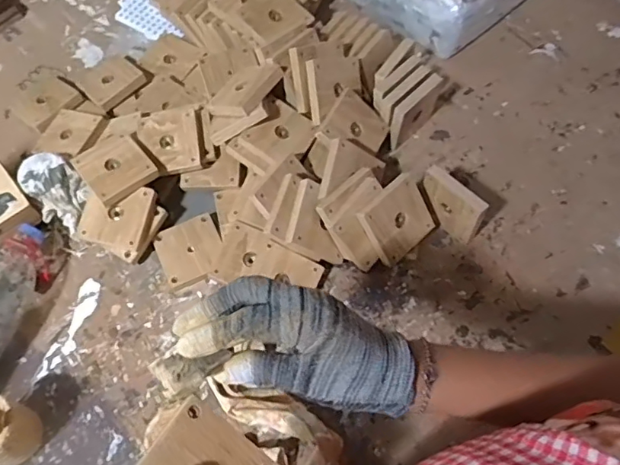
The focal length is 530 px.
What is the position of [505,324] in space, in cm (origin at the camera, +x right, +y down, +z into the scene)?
(23.5, 11.2, 64.5)

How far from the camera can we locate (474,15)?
0.825 meters

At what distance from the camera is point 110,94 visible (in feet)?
2.549

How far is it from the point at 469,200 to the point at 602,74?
41.3 cm

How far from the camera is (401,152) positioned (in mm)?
768

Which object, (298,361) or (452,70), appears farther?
(452,70)

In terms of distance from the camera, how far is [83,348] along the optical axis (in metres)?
0.637

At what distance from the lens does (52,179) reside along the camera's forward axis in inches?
26.01

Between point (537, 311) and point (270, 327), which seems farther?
point (537, 311)

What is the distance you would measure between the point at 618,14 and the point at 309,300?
88.0 centimetres

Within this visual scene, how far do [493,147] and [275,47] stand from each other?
1.130 ft

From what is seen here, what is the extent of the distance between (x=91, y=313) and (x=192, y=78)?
0.387m

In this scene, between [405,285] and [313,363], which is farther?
[405,285]

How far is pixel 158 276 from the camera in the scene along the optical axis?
0.678 meters

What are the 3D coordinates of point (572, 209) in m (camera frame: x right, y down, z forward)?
(0.352, -0.030, 0.731)

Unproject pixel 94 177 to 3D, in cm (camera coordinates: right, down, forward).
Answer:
(-27.1, -6.9, 65.4)

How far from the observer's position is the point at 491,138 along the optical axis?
2.605 feet

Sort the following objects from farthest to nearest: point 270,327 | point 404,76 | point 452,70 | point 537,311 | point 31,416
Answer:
point 452,70 > point 404,76 > point 537,311 > point 31,416 > point 270,327

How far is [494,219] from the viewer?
728 mm

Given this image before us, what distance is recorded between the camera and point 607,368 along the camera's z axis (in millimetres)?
390

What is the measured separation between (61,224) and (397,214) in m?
0.446

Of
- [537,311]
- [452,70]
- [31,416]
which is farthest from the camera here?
[452,70]

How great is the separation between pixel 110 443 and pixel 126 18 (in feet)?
2.229
